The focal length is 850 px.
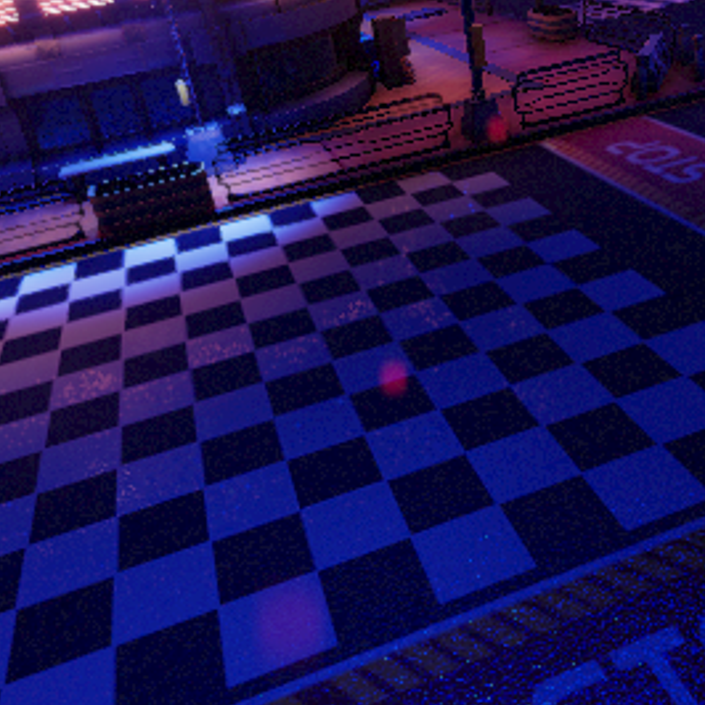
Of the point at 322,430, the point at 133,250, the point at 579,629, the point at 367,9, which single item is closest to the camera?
the point at 579,629

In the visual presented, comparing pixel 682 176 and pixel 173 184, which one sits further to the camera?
pixel 173 184

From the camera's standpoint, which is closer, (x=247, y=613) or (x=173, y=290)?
(x=247, y=613)

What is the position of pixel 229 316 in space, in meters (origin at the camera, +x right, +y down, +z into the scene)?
(-1.82, -0.64, 13.37)

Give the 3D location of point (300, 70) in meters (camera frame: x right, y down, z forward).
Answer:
(-1.28, -7.35, 21.35)

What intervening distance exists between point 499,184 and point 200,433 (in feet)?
27.1

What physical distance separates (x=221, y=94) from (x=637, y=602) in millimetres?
16757

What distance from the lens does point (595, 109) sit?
18.4 m

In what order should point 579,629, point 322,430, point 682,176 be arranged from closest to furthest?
point 579,629
point 322,430
point 682,176

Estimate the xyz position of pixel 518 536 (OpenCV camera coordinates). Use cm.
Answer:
(158, 166, 808)

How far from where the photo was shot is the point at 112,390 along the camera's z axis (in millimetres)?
12115

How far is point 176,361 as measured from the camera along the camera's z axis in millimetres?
12461

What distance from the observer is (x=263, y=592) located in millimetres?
8256

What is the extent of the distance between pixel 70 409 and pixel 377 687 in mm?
6488

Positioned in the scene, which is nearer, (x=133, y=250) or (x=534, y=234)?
(x=534, y=234)

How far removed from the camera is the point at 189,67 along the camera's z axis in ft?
66.3

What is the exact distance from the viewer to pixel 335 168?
18.2 m

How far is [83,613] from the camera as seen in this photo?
858cm

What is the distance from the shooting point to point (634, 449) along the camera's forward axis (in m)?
8.71

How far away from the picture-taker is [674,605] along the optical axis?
7.02 metres

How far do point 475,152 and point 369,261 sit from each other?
204 inches

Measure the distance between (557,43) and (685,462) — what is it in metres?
20.4

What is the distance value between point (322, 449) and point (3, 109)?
1402 centimetres
